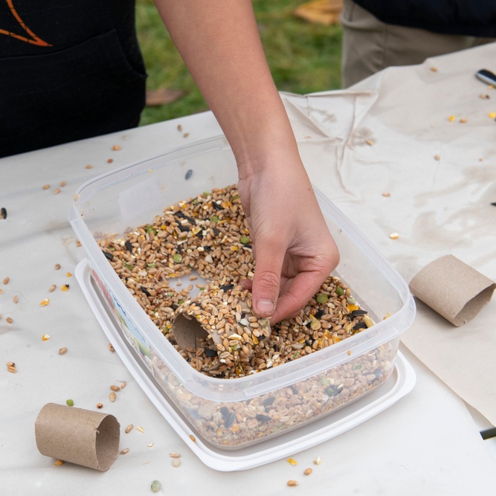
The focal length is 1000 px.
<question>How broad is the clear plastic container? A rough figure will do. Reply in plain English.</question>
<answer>Looks like 0.19 m.</answer>
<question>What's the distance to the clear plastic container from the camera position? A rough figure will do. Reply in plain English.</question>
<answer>The camera is 0.70 m from the clear plastic container.</answer>
